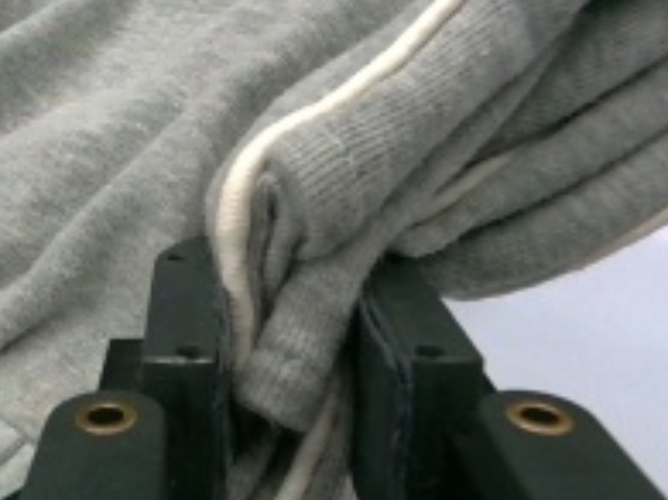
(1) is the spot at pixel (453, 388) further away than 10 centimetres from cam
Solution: No.
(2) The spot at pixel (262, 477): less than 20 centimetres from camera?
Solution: Yes.
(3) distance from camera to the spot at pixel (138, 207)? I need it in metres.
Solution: Around 0.111 metres.
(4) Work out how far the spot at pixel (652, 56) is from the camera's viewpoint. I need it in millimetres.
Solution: Around 102 millimetres.
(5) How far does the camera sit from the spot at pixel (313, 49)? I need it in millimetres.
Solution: Around 104 millimetres.
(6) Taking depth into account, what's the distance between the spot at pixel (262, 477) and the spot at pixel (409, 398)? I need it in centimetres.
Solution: Around 2.4 centimetres.
